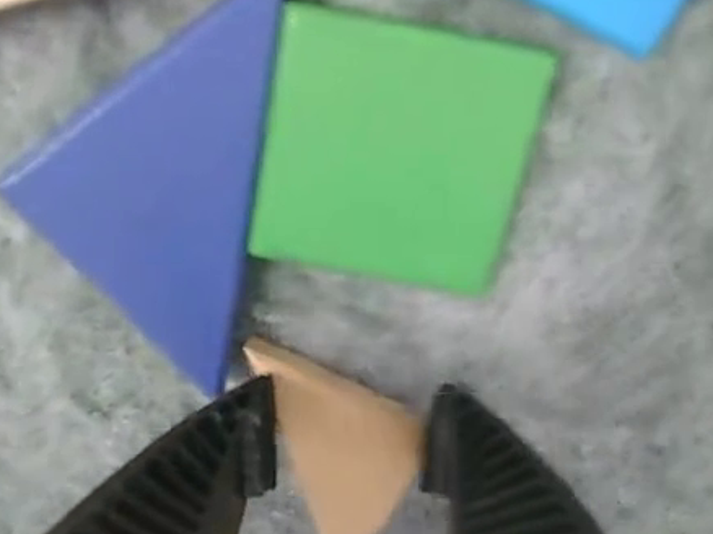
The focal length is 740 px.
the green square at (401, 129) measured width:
3.4 cm
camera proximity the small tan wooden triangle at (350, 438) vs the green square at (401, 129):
The green square
